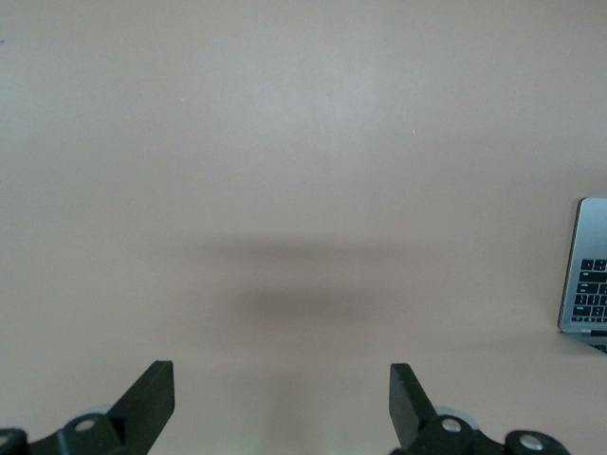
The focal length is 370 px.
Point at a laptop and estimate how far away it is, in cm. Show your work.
Pixel: (582, 318)
Edges: (582, 199), (582, 341)
Size in pixels = 341 - 199 = 142 px
Real size ≈ 22.3 cm
Distance from the camera = focal length · real size / size in pixels = 370 · 22.3 / 142 = 58.1 cm
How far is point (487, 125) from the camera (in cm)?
51.5
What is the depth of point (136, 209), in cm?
54.7
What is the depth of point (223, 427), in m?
0.613
